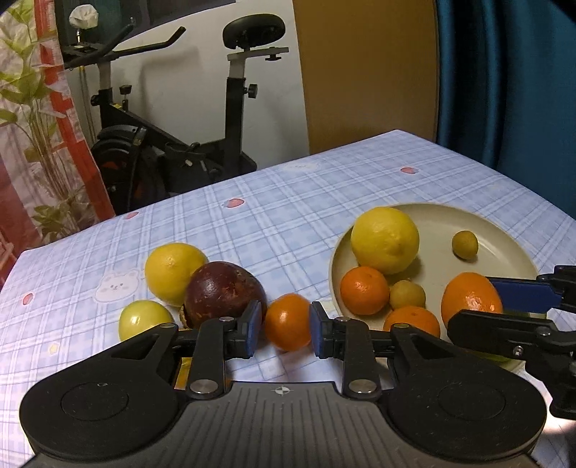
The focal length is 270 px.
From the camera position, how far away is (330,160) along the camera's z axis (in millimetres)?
431

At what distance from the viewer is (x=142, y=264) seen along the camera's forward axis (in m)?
0.282

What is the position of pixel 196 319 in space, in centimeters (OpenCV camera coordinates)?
(-5.6, 4.9, 16.3)

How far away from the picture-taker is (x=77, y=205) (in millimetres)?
799

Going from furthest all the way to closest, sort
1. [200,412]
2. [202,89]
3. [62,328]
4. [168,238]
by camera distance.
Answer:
1. [202,89]
2. [168,238]
3. [62,328]
4. [200,412]

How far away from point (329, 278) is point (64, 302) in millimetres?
310

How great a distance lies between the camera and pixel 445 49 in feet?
1.290

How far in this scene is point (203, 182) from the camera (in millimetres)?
1039

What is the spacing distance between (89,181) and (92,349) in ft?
3.150

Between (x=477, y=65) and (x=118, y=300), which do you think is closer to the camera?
(x=118, y=300)

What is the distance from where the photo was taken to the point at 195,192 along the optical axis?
0.412 m

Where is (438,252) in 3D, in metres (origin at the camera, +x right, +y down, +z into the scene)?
(0.148, 0.009, 0.227)

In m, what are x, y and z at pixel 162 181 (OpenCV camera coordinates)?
(-0.519, -0.263, 1.057)

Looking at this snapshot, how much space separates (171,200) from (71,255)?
0.622ft

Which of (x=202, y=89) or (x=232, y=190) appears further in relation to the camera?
(x=202, y=89)

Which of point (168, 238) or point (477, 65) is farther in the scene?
point (477, 65)

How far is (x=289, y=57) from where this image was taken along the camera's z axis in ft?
3.190

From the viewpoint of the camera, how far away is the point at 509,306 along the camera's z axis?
109 millimetres

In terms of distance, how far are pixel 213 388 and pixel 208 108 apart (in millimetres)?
1288

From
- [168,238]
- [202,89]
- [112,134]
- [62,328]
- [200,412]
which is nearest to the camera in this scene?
[200,412]

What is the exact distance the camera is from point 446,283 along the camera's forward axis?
20.1cm

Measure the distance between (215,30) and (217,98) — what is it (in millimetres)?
334

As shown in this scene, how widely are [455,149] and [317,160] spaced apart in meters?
0.393
